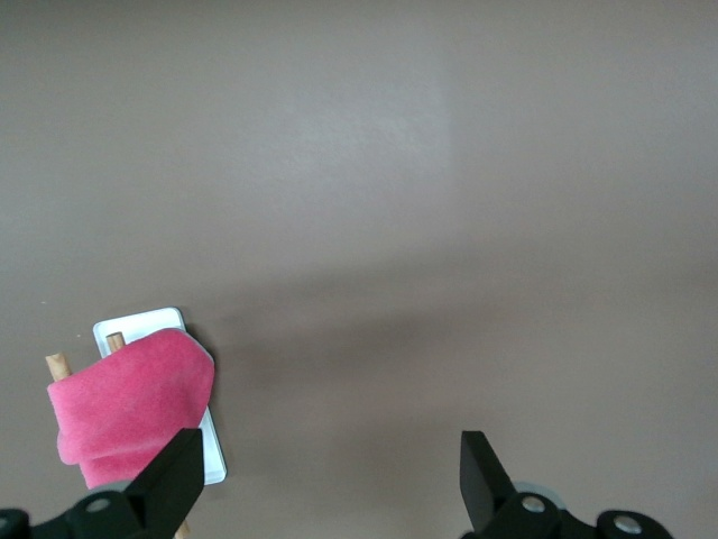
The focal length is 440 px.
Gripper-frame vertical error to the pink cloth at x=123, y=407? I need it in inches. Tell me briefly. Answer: It's 4 in down.
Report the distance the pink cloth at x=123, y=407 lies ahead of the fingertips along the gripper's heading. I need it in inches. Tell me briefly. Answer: Estimated 10 in.
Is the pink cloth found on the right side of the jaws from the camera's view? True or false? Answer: false
